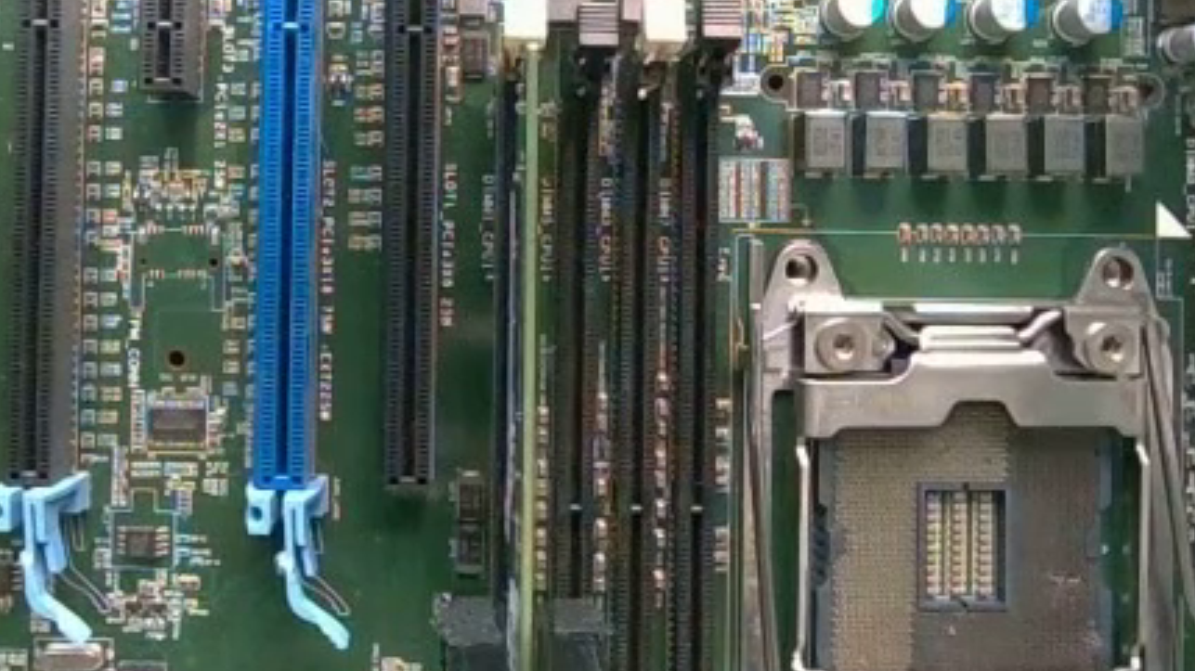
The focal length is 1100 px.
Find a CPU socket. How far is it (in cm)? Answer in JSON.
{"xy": [959, 519], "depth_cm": 18.7}
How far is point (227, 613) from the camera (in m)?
0.187
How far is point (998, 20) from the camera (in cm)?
18.5
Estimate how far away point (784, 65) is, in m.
0.191
